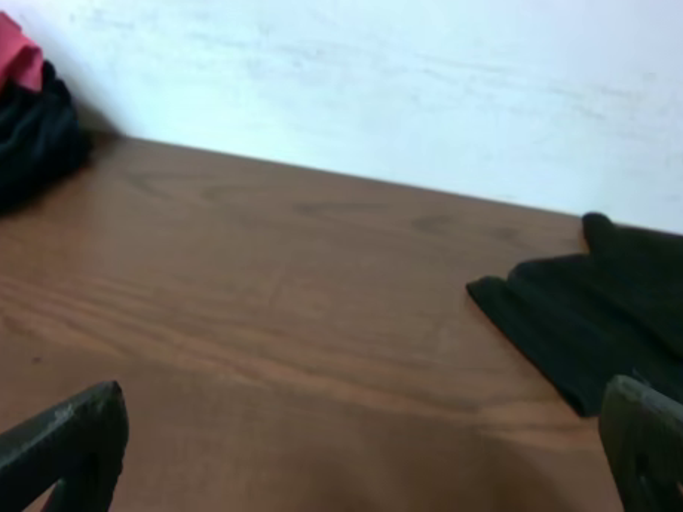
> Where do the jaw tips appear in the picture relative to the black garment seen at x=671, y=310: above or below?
below
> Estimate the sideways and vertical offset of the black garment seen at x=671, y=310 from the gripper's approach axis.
right by 280 millimetres and down by 164 millimetres
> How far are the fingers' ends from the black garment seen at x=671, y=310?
439 millimetres
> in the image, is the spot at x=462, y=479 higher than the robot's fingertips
no
